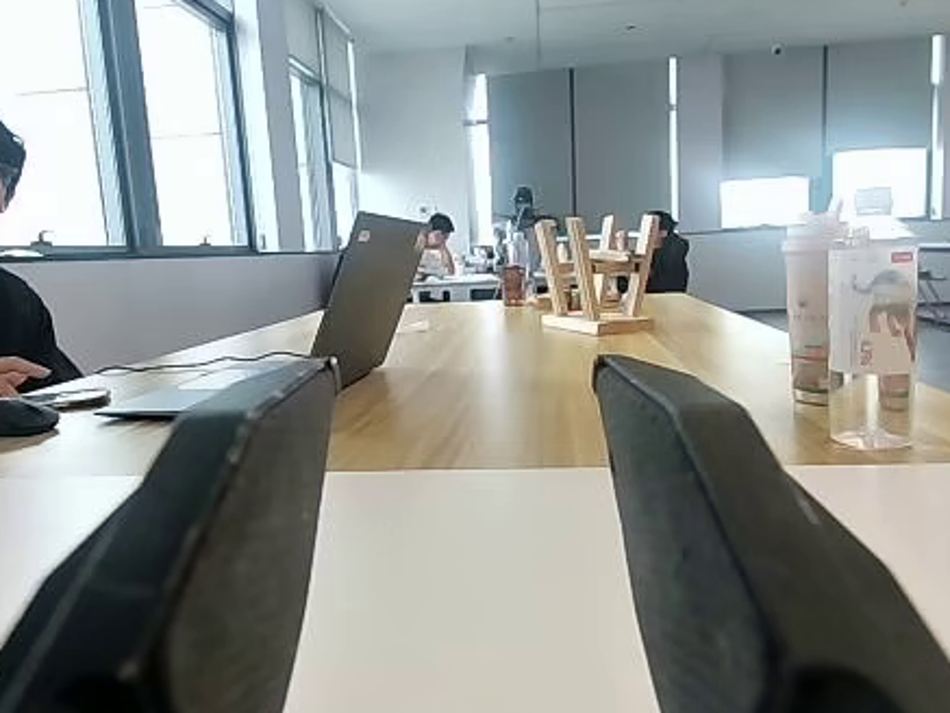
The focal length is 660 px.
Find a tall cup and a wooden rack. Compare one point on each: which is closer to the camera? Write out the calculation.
Tall cup: pixel (811, 305), depth ≈ 63.0 cm
Wooden rack: pixel (594, 279), depth ≈ 133.7 cm
Comparison: 63.0 < 133.7
Closer to the camera: tall cup
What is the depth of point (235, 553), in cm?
6.5
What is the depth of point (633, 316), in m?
1.40
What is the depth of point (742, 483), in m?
0.06
